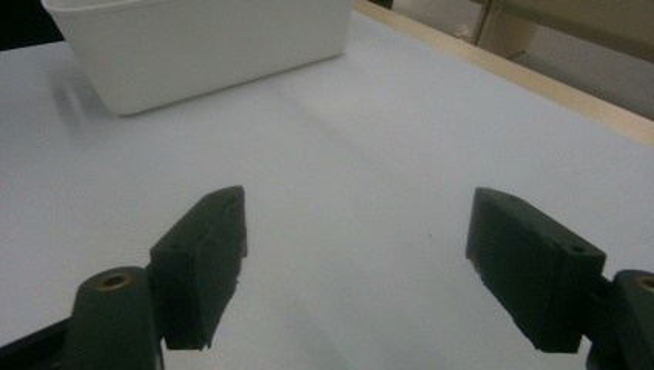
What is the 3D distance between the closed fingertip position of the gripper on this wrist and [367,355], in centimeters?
10.0

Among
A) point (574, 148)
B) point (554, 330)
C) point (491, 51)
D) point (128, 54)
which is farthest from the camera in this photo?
point (491, 51)

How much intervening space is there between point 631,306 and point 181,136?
297 mm

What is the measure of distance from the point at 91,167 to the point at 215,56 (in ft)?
0.460

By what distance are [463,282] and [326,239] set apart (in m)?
0.087

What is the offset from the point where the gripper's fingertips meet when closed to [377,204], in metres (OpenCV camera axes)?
(0.028, 0.007, 0.129)

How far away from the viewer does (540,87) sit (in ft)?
1.342

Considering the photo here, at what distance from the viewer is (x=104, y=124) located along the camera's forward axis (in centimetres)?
29.5

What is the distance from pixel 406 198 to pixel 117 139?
0.792 feet

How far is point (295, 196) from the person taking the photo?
244mm

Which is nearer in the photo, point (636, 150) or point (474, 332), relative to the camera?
point (474, 332)

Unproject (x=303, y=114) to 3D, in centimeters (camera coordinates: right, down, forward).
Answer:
(-2.2, -6.5, 31.4)

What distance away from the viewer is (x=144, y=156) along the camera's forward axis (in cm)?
26.8

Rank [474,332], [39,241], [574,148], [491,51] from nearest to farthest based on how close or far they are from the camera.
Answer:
[474,332], [39,241], [574,148], [491,51]

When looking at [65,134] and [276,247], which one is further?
[65,134]

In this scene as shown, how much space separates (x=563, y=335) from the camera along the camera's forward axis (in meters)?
0.069

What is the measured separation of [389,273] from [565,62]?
7.647 feet

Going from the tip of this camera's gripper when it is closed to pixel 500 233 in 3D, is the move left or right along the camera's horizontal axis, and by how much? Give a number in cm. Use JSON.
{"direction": "right", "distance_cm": 3.4}

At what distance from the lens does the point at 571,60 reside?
1.950 metres

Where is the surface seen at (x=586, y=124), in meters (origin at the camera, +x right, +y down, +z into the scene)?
(0.250, -0.058, 0.319)

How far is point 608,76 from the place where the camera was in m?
1.828

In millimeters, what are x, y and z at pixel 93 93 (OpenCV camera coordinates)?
(-229, -90, 327)

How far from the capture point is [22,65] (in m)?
0.358

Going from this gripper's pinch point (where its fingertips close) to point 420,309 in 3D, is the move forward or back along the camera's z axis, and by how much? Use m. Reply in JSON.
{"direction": "forward", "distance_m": 0.076}

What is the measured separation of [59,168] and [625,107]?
2.160m

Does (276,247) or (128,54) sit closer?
(276,247)

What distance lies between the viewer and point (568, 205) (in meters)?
0.245
